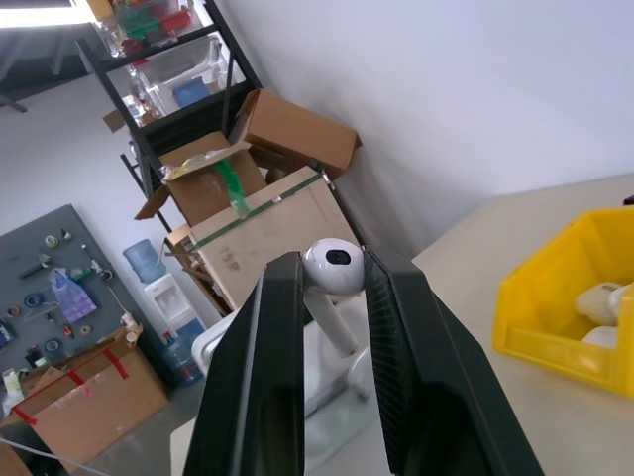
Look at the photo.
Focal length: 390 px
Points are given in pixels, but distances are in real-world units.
Let me check the distance from the spot at (191, 169) to the spot at (603, 347). Tell me briefly.
roughly 0.938 m
Calculate the distance from the spot at (118, 22) to the earbud near (333, 271). Tell me briefly.
Roughly 1.494 m in a straight line.
Farther one, the earbud near (333, 271) or the spot at (603, 347)? Answer in a sentence.
The spot at (603, 347) sits farther back.
What's the distance to the spot at (251, 128) from the camera position? Answer in a sentence.
Its depth is about 1.049 m.
what's the gap in depth from the spot at (191, 169) to the spot at (104, 20)
Tell me briefly.
0.226 m, approximately.
How far does the camera sit from the spot at (383, 402)? Tell me briefly.
Somewhere near 0.074 m.
